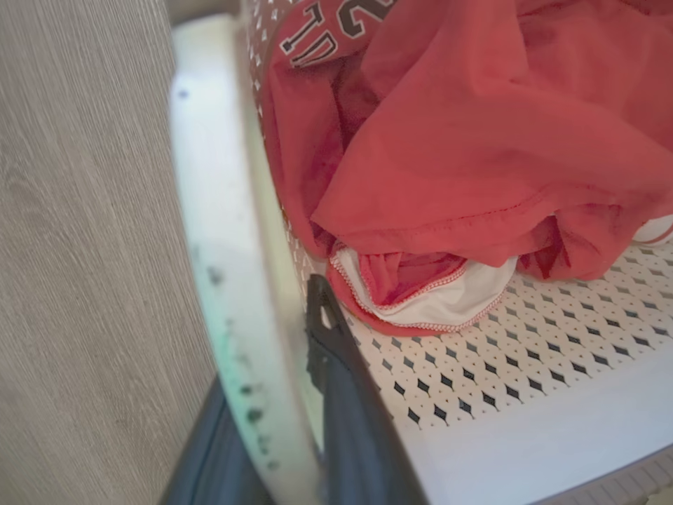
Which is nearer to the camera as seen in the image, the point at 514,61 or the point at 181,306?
the point at 514,61

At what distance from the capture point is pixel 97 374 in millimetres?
370

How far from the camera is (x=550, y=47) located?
0.454 feet

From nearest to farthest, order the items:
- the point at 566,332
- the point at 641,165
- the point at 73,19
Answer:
the point at 641,165
the point at 566,332
the point at 73,19

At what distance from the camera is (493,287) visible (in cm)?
20.0

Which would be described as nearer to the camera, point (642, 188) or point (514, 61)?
point (514, 61)

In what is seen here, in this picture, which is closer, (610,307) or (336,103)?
(336,103)

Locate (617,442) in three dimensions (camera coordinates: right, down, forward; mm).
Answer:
(107, 73, 138)

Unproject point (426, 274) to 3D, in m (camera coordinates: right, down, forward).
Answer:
(0.046, 0.011, 0.184)

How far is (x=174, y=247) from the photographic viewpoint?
0.35 m

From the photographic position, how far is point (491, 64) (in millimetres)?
102

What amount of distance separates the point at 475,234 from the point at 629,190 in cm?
6.5

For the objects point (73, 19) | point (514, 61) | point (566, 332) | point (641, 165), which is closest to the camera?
point (514, 61)

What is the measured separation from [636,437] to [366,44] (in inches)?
7.33

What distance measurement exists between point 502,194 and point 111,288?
37.3 centimetres

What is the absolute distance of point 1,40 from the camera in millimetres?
262

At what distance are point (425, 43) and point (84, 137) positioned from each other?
1.081 ft

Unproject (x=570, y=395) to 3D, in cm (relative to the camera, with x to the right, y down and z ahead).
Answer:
(10.4, 6.4, 16.0)

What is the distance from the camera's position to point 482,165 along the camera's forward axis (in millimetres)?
135

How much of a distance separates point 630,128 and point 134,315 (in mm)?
420

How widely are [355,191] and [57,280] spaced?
1.184 feet

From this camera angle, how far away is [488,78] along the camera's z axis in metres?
0.10

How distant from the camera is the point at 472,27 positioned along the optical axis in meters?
0.09
